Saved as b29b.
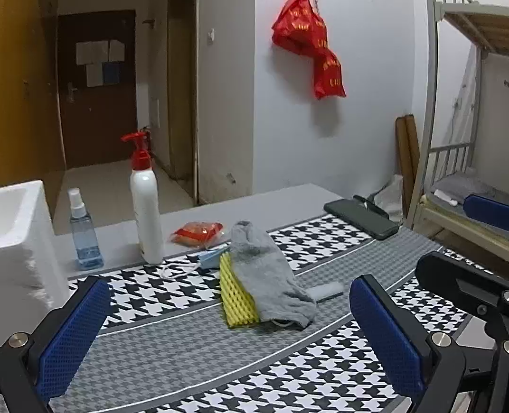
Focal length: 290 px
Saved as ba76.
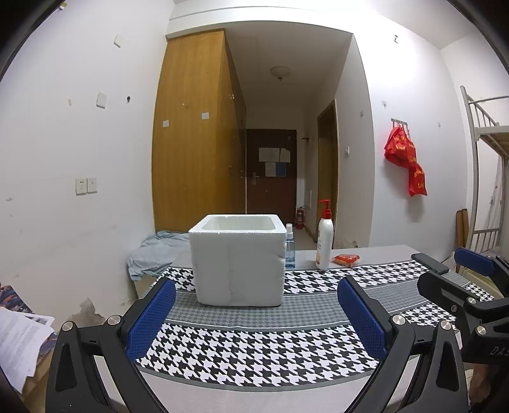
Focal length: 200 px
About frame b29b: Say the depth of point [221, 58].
5.3 feet
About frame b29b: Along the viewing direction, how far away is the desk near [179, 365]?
0.9 feet
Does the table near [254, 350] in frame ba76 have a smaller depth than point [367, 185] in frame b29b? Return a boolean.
True
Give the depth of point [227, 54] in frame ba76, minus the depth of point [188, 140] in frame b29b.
-4.6 feet
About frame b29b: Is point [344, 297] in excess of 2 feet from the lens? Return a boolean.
False
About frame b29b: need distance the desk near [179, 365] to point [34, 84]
7.7 feet
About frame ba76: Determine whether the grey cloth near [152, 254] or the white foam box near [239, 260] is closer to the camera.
The white foam box
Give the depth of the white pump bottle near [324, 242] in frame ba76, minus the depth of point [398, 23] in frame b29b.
-4.2 feet
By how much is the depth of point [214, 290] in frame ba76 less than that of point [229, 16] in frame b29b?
3.5 feet
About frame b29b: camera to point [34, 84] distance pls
5.3 feet
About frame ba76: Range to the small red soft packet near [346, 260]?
1.8 feet
